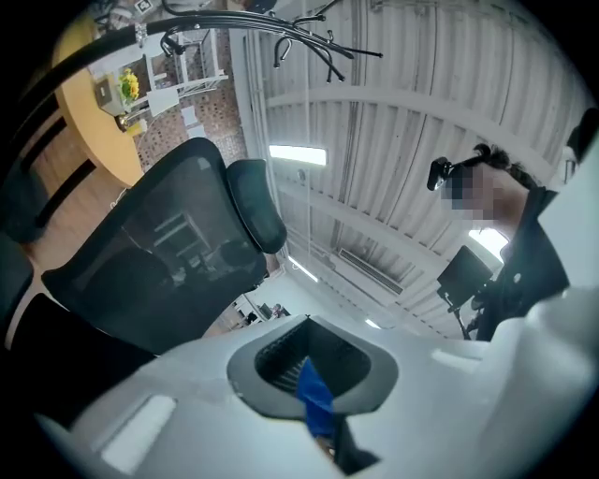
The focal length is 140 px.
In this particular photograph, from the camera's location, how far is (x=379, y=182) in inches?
65.87

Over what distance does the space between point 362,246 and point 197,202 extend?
2558mm

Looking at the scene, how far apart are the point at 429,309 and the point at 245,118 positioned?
4829 mm

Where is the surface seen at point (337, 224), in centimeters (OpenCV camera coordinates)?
(64.4, -32.9, 260.5)

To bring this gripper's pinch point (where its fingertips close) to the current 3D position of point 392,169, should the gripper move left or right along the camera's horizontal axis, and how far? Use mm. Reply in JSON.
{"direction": "right", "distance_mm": 1088}

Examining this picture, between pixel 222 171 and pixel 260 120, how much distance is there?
101.75 inches

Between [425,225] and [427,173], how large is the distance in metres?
0.673

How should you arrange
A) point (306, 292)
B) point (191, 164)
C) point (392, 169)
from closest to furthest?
point (191, 164) < point (392, 169) < point (306, 292)

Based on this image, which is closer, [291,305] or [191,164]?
[191,164]

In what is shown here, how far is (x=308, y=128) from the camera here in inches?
61.89

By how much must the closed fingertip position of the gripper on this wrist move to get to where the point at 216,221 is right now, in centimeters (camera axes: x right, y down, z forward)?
(-25.1, -11.3, 24.9)

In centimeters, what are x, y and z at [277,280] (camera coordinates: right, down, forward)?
(-77.2, 114.0, 413.8)

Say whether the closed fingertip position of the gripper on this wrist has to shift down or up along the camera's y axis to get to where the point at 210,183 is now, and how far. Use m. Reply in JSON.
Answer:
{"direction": "up", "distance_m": 0.202}

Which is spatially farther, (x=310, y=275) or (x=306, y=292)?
(x=306, y=292)

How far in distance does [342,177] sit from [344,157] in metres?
0.306

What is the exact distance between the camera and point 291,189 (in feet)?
8.624

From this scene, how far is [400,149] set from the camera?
49.56 inches

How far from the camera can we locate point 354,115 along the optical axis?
135.0 centimetres

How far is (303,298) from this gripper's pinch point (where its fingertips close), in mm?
4112

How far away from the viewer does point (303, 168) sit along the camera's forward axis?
6.177ft

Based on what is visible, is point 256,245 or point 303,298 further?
point 303,298

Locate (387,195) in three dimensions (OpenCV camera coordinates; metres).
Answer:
(1.136, -0.625, 1.685)

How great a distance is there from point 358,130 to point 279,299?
4122 millimetres

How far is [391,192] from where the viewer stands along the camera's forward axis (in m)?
1.622

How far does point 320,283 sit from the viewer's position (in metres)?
3.910

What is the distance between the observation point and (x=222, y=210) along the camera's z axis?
364mm

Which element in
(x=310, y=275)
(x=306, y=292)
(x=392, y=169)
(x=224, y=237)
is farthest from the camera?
(x=306, y=292)
